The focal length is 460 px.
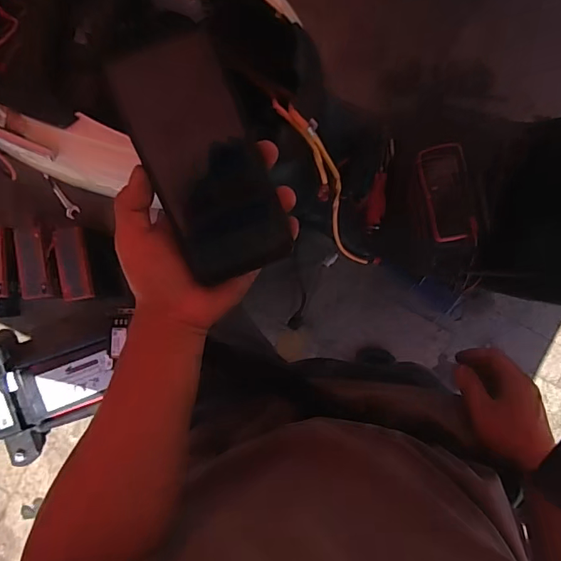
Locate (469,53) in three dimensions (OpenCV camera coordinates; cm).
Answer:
(48.3, -57.8, 117.7)

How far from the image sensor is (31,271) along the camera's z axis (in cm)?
116.1

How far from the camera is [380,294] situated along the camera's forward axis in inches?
44.72

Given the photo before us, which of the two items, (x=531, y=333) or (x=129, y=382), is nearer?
(x=129, y=382)

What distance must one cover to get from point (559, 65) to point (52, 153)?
116.9 cm

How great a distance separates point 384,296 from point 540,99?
2.089ft

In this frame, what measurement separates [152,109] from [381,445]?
30.0cm

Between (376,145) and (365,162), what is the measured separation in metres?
0.039

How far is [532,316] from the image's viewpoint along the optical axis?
44.65 inches

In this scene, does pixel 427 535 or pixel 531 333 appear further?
pixel 531 333

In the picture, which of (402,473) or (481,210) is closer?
(402,473)

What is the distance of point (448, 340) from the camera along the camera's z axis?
1.172 m

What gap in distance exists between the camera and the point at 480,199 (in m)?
0.903

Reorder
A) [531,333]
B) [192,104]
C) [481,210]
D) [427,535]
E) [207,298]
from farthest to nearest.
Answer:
[531,333] → [481,210] → [207,298] → [192,104] → [427,535]

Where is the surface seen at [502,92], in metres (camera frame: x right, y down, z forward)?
(0.571, -0.482, 1.175)

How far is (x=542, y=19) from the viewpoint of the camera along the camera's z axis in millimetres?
1132

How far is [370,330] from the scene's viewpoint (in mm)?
1167

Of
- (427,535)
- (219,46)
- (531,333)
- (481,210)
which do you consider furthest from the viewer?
(531,333)

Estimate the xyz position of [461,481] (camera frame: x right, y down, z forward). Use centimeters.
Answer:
(13.8, 15.4, 34.1)

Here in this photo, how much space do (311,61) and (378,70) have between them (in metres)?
0.630

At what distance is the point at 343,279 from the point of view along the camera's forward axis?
3.644ft

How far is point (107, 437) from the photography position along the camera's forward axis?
324 mm

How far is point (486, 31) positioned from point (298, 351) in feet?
3.049
